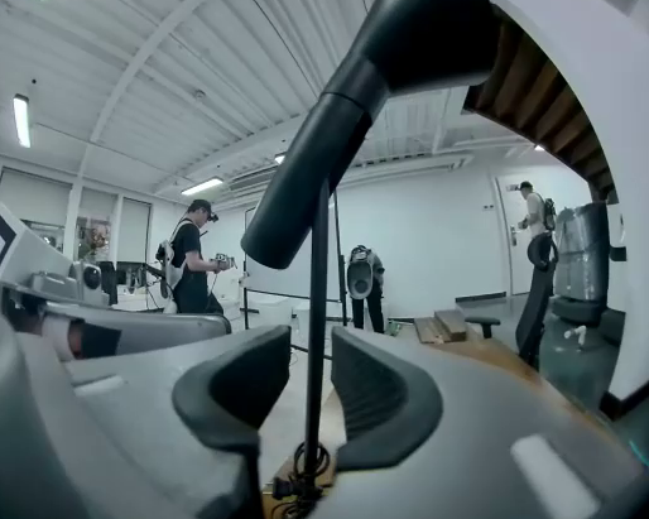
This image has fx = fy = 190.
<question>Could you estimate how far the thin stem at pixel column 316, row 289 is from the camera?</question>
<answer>0.12 m</answer>
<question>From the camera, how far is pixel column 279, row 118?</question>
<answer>2.00 m</answer>
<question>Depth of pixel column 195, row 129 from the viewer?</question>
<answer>1.89 m</answer>
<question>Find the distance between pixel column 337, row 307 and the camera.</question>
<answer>3.44 m</answer>
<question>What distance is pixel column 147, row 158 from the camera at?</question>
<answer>2.20 m</answer>
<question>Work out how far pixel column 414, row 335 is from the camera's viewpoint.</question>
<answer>2.56 m</answer>
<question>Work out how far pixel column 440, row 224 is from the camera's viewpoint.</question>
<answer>2.97 m</answer>
